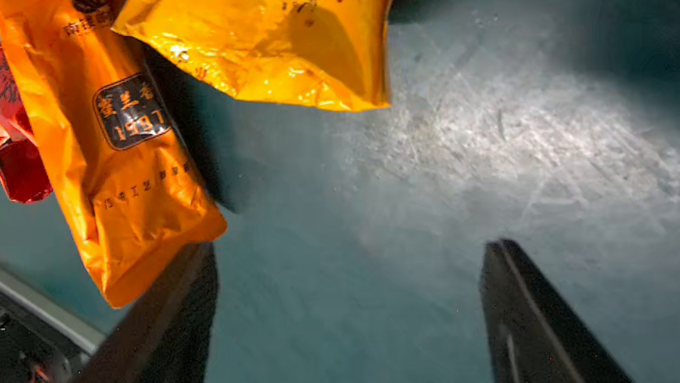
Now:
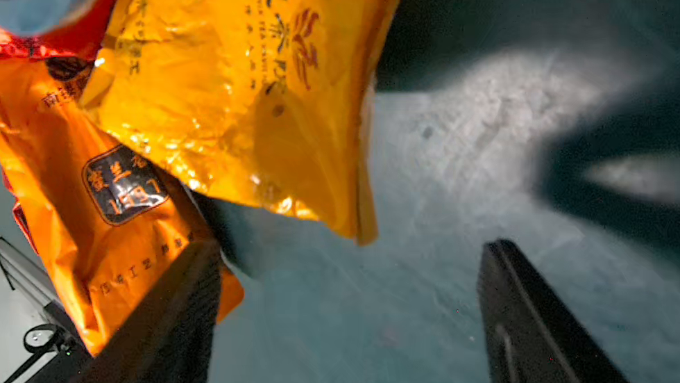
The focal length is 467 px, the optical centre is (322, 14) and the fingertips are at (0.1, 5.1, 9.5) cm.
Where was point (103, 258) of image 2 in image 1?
[107, 176]
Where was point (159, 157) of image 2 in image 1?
[195, 64]
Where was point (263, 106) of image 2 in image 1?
[294, 21]
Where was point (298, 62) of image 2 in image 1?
out of view
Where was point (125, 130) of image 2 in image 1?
[167, 40]
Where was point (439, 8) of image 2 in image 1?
out of view
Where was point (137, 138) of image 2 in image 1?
[177, 48]
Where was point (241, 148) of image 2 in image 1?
[278, 49]
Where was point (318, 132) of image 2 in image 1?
[347, 34]
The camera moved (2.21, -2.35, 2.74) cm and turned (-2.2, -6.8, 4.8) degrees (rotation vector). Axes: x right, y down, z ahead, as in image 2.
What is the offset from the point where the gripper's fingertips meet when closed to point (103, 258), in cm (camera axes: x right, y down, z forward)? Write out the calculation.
In image 1: (107, 176)
Lens distortion: small
With the camera's turn undone = (107, 176) rotated by (2.2, 6.8, -4.8) degrees = (186, 164)
Shift in y = 164 − 258 = -94 px
Pixels from centre = 164 − 14 = 150 px
Depth = (focal length × move down − pixels from centre × move ahead) / shift = (467 × (-2.35) − 150 × 2.74) / (-94) = (-1097.45 − 411) / (-94) = -1508.45 / (-94) = 16.0 cm
Right of the camera ≈ -7.6 cm
Down from the camera ≈ 7.8 cm
From the fingertips = (right, down, depth) − fingertips = (-7.6, 7.8, 16.0) − (0.1, 5.1, 9.5) = (-7.7, 2.7, 6.5) cm
Would closing now pinch that exact spot? no
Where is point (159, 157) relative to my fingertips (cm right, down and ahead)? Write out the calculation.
In image 1: (195, 64)
Lens distortion: small
With the camera's turn undone = (195, 64) rotated by (2.2, 6.8, -4.8) degrees = (257, 53)
Shift in y = 53 − 157 = -104 px
Pixels from centre = 53 − 14 = 39 px
Depth = (focal length × move down − pixels from centre × move ahead) / shift = (467 × (-2.35) − 39 × 2.74) / (-104) = (-1097.45 − 106.86) / (-104) = -1204.31 / (-104) = 11.6 cm
Right of the camera ≈ -4.1 cm
Down from the camera ≈ 3.3 cm
From the fingertips = (right, down, depth) − fingertips = (-4.1, 3.3, 11.6) − (0.1, 5.1, 9.5) = (-4.2, -1.8, 2.1) cm
Would closing now pinch that exact spot? no
